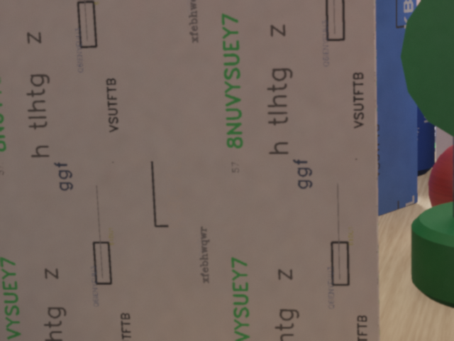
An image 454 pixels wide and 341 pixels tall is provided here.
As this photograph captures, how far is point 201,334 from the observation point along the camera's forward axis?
1.371 ft

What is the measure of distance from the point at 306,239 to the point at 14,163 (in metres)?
0.12

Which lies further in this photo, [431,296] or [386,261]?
[386,261]

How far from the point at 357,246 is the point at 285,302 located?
35mm

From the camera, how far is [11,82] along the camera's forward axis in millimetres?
409

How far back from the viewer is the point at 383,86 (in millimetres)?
676

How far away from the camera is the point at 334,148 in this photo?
1.300 feet

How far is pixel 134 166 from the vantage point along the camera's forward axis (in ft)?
1.34

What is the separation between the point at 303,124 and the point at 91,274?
0.333 ft

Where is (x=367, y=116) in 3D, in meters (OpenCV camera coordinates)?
(0.051, -0.019, 0.392)

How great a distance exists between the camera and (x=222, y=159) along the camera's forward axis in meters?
0.40

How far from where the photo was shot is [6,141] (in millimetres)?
414

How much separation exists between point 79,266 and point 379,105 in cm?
30.7

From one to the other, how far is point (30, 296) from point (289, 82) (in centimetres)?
13.2

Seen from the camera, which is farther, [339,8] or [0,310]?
[0,310]

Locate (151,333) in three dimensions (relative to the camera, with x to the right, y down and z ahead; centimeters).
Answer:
(-2.9, 6.3, 42.1)

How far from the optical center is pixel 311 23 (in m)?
0.39

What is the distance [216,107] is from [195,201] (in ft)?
0.12

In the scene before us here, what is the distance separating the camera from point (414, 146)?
0.71 m

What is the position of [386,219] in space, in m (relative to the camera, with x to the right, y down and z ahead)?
(0.100, 0.031, 0.679)

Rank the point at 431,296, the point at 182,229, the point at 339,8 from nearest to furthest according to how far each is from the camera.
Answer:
the point at 339,8, the point at 182,229, the point at 431,296

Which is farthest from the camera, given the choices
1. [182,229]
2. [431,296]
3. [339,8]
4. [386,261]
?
[386,261]
